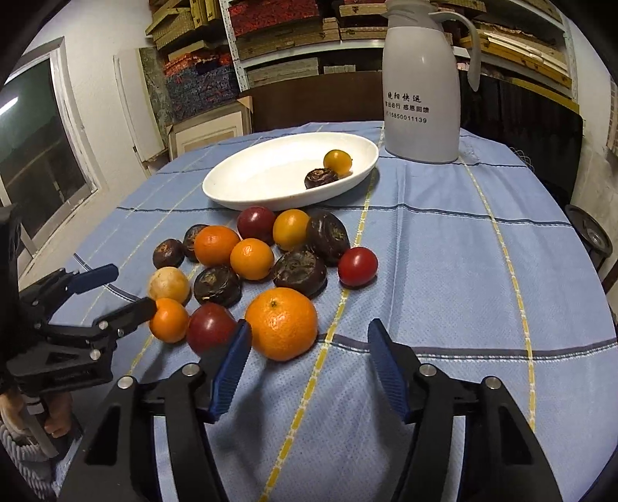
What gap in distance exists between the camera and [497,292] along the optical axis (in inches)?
5.92

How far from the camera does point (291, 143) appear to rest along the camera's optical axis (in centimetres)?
40.5

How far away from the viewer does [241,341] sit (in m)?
0.10

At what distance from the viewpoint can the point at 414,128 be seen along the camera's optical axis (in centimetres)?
30.2

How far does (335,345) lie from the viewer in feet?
0.49

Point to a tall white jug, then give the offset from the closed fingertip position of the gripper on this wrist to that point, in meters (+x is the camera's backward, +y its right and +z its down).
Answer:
(421, 89), offset (-0.123, 0.162, -0.293)

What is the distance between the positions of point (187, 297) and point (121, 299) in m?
0.11

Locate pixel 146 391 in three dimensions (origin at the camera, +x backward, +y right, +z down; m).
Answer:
(-0.063, -0.061, 0.048)

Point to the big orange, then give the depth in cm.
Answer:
(282,323), 13.1 cm

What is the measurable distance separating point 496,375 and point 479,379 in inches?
0.58

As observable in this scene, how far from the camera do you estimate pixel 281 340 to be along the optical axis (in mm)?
129

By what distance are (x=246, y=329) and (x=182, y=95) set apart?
172.8 cm

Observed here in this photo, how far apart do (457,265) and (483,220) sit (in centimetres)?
9.0

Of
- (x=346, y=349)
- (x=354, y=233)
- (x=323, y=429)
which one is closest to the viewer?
(x=323, y=429)

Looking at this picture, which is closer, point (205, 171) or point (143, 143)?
point (205, 171)

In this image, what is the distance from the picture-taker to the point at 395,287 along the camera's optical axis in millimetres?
176

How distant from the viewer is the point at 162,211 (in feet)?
1.18

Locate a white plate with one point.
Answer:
(216, 189)

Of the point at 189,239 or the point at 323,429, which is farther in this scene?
the point at 189,239

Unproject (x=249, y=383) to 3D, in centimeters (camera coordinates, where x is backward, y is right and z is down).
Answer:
(-14.0, -4.0, 7.9)
